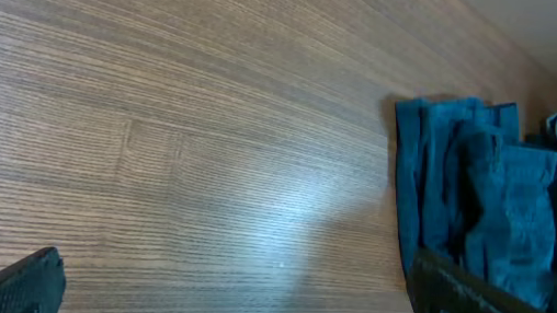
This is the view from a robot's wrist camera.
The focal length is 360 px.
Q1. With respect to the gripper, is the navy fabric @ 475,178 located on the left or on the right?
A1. I'd say right.

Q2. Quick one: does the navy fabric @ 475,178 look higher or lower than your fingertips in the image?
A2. The navy fabric @ 475,178 is higher in the image.

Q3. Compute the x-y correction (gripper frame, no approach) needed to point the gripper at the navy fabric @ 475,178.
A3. You'd move 25.4 cm right and 13.2 cm down.

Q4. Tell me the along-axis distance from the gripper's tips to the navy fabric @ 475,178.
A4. That'd be 25.1 cm.

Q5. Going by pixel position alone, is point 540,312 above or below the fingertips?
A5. Point 540,312 appears below the fingertips in the frame.

